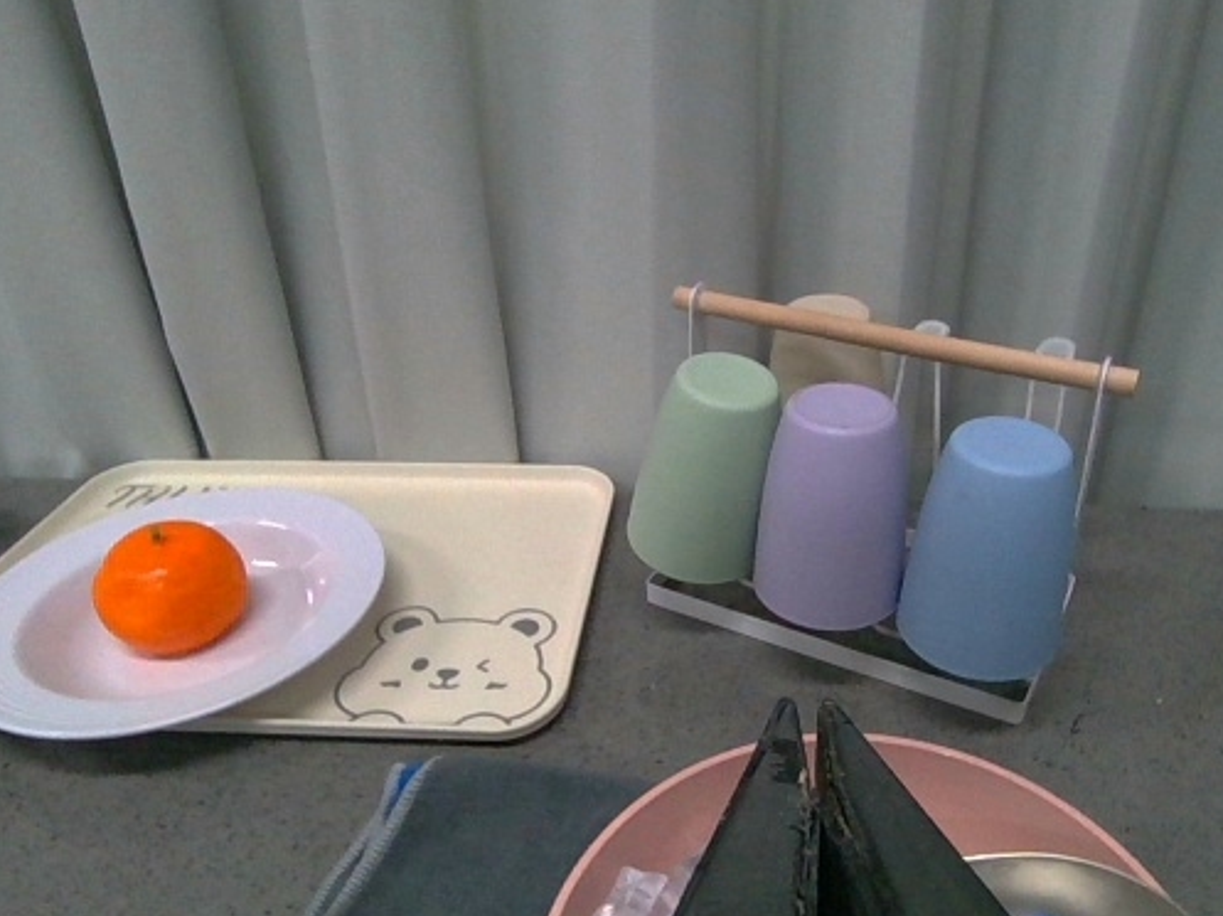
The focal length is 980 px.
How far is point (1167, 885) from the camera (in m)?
0.42
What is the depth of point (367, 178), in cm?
58.6
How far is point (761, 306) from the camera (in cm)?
55.3
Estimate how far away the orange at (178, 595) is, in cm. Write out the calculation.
Actual span ≈ 7.6 cm
Edges: (121, 538), (220, 637)
Apparent span = √((220 − 121)² + (637 − 538)²) = 140 px
Distance from the camera = focal length × actual span ÷ apparent span = 980 × 7.6 ÷ 140 = 53.2 cm
